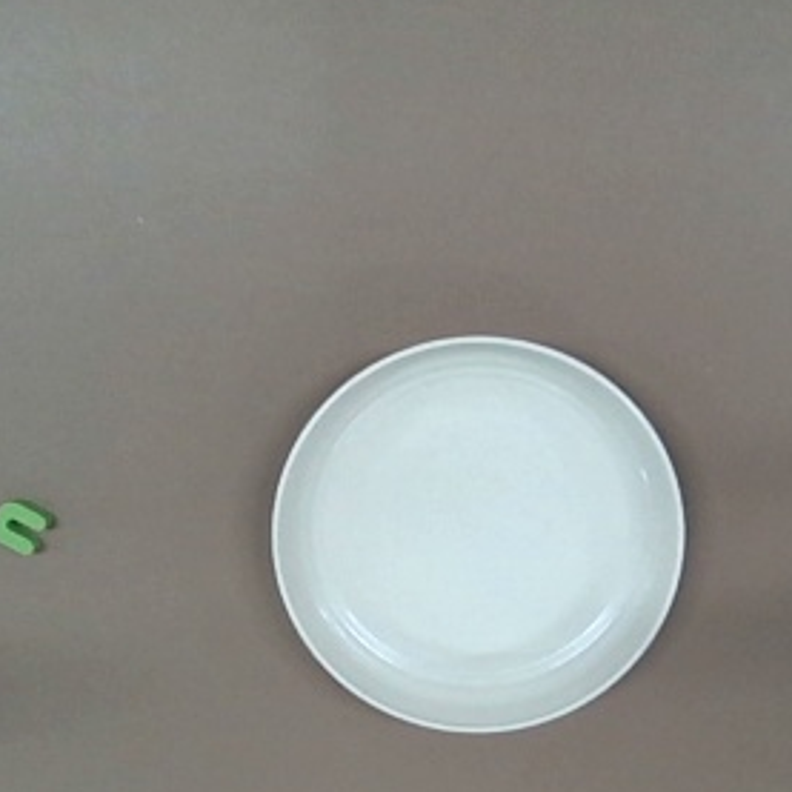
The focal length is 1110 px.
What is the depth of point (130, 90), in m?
0.499
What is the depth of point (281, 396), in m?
0.537
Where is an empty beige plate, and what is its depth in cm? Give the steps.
Location: (481, 538)
Endpoints: (270, 536), (684, 536)
Size in the image = 684 − 270 = 414 px
Physical size ≈ 19.9 cm
Depth = focal length × physical size / size in the image = 1110 × 19.9 / 414 = 53.4 cm
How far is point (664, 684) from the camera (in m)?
0.579
